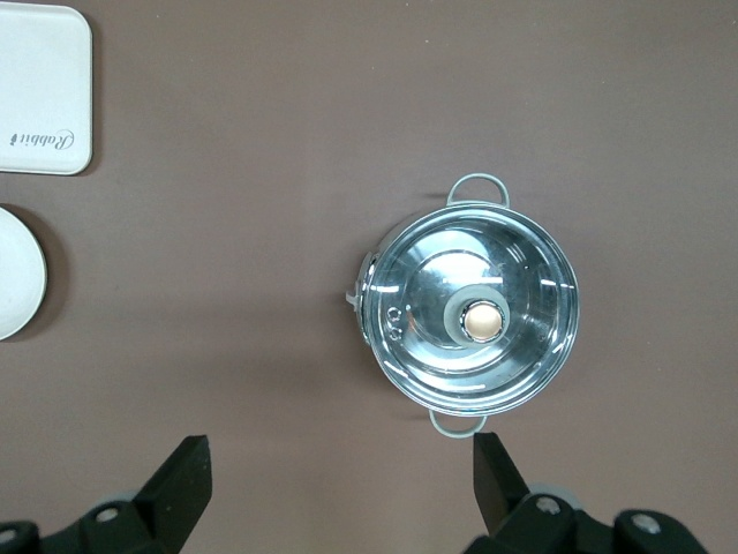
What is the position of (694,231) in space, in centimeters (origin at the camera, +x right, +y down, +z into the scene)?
(45.4, -6.7, 62.2)

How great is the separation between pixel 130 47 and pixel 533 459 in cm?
81.2

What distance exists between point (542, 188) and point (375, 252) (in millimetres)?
253

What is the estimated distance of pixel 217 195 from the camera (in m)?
0.620

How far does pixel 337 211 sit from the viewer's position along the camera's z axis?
0.622 metres

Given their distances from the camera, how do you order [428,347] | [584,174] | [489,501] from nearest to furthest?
1. [489,501]
2. [428,347]
3. [584,174]

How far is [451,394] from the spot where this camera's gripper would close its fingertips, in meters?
0.404

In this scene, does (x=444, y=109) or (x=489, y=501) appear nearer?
(x=489, y=501)

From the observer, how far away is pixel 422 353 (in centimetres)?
57.5

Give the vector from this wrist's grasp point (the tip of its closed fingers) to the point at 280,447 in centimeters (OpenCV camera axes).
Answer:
(-12.2, 18.7, 48.7)

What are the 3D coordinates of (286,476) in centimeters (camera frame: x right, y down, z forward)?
(-12.6, 29.1, 65.5)

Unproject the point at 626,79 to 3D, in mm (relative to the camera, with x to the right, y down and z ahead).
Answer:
(349, -273, 604)

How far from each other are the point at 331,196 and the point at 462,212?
0.653ft

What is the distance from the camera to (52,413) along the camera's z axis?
2.123 ft

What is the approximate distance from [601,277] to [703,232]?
0.156 meters

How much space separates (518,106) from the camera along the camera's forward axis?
23.95 inches

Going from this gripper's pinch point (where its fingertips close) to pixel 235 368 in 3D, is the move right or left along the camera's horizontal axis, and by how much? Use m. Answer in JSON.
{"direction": "left", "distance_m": 0.185}

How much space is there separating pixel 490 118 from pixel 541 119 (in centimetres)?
7.0

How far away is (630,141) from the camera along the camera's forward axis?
0.612 m

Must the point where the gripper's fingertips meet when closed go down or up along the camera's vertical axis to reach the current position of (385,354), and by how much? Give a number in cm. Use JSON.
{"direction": "down", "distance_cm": 2.9}

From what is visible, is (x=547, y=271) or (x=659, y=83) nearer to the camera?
(x=547, y=271)

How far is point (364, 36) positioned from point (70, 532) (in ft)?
2.081

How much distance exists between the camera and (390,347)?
0.532 m

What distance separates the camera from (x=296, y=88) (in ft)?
1.992

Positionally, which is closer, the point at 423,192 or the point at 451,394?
the point at 451,394

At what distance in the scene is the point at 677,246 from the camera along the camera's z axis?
2.047ft

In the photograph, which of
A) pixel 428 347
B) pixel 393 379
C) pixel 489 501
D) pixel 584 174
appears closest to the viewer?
pixel 489 501
